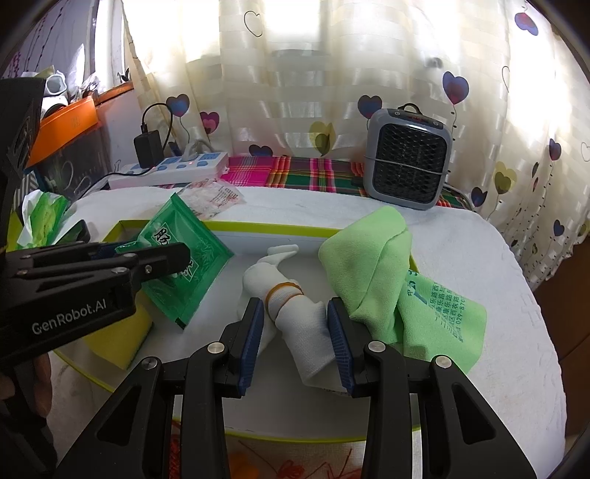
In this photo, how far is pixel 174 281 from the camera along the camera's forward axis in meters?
0.143

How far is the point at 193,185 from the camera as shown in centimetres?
27.2

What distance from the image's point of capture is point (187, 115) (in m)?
0.336

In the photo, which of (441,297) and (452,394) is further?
(441,297)

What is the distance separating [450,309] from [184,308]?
0.169 m

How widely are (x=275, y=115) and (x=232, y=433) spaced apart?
0.427 meters

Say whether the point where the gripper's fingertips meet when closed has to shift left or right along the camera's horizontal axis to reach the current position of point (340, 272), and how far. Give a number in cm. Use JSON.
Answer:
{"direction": "right", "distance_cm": 2.5}

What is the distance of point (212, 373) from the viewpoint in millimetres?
64

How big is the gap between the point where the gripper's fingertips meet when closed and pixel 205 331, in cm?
6.9

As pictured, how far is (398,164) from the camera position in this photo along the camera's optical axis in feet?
0.844

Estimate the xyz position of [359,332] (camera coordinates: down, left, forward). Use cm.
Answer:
(3.6, -2.8, 8.7)

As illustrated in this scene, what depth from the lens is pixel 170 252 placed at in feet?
0.402

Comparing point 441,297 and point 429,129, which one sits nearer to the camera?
point 441,297

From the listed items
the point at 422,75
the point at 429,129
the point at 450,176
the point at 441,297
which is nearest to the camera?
the point at 441,297

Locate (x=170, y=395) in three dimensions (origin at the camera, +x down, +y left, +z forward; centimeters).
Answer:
(5.5, 4.5, 6.1)

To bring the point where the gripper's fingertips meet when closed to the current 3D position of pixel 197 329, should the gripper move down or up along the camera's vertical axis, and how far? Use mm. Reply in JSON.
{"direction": "down", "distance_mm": 23}

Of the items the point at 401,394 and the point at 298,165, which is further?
the point at 298,165

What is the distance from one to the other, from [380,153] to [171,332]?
296 mm

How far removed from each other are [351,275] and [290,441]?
0.103m

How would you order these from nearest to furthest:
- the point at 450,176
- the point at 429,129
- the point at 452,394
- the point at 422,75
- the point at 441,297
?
the point at 452,394, the point at 441,297, the point at 429,129, the point at 422,75, the point at 450,176

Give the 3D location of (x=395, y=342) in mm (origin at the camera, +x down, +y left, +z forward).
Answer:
(44, -47, 91)

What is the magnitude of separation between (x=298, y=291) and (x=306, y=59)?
1.227ft

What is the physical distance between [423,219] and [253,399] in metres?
0.275

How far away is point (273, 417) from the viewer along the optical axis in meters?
0.105

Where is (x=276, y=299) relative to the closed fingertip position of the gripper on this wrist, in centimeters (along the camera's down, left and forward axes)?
(-0.8, 1.0, -0.8)

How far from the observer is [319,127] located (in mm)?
368

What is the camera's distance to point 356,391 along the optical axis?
6.3 centimetres
